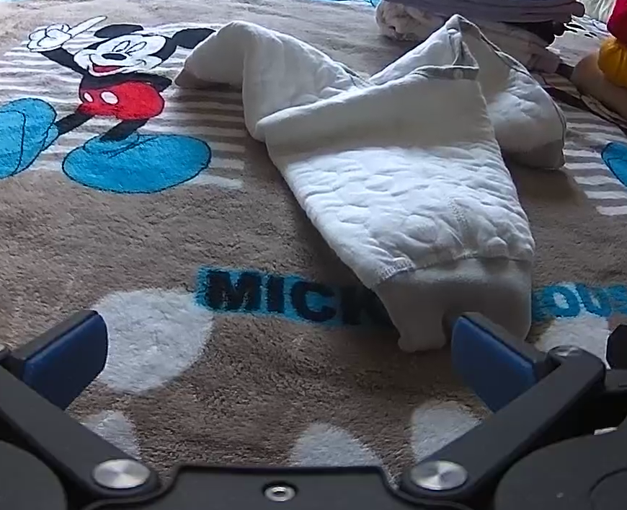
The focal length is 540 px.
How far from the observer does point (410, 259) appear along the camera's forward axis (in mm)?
291

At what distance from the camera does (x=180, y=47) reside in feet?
1.777

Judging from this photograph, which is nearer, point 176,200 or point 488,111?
point 176,200

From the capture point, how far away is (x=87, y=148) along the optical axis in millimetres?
389

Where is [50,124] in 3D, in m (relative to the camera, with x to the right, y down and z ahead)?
(-0.223, -0.107, 0.408)

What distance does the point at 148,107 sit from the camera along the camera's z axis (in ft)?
1.465

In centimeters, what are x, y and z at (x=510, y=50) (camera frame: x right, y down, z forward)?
(25.3, -25.0, 61.2)

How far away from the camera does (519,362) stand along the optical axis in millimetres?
104

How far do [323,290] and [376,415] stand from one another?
0.280 ft

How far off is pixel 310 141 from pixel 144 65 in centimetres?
22.7

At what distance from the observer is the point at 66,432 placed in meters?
0.069

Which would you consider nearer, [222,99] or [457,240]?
[457,240]

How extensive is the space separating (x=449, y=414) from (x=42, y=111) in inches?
16.02

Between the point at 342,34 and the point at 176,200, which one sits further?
the point at 342,34

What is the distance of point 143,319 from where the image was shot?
286 mm

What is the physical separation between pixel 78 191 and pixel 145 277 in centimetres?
9.7

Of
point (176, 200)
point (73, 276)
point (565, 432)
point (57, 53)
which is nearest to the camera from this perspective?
point (565, 432)

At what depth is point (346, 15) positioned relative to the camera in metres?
0.669

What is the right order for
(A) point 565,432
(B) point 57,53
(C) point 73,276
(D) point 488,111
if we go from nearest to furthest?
(A) point 565,432 → (C) point 73,276 → (D) point 488,111 → (B) point 57,53

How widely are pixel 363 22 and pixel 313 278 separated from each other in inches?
18.18

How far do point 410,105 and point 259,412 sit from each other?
256 mm

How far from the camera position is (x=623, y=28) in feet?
1.686

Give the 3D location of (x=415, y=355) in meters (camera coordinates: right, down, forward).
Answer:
(0.056, 0.056, 0.291)
